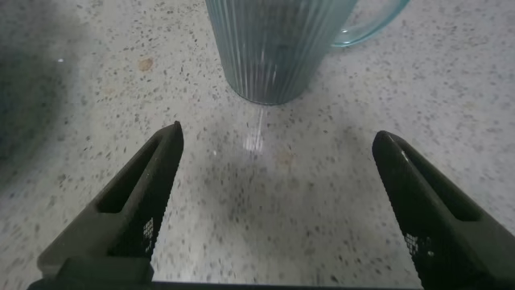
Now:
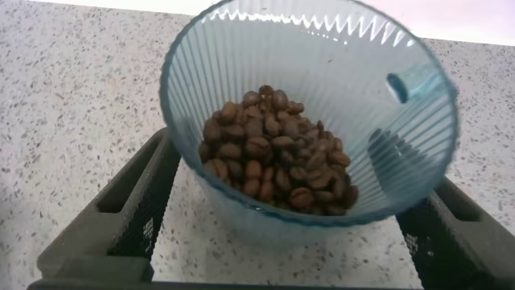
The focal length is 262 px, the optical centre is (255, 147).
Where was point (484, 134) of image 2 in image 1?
[479, 69]
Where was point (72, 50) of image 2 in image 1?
out of view
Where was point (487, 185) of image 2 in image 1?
[457, 109]
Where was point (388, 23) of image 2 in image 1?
out of view
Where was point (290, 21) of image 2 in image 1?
out of view
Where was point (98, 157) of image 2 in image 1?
[144, 12]
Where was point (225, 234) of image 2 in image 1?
[225, 86]
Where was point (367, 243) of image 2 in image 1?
[332, 121]
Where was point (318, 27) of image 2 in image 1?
out of view
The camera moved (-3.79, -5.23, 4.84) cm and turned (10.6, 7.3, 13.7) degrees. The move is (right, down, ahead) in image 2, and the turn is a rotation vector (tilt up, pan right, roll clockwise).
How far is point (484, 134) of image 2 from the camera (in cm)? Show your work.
Match in image 1: (479, 69)
Lens distortion: small
Without the rotation = (479, 69) rotated by (-10.6, -7.3, -13.7) degrees = (402, 84)
Disparity in x = 402 - 484 = -82 px
Pixels from centre = 402 - 255 = 147 px
Depth = (focal length * move right - pixels from centre * move ahead) / disparity = (262 * (-3.79) - 147 * 4.84) / (-82) = (-992.98 - 711.48) / (-82) = -1704.46 / (-82) = 20.8 cm
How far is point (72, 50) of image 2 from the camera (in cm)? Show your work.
Match in image 1: out of view, so can't triangulate
Depth: about 21.9 cm
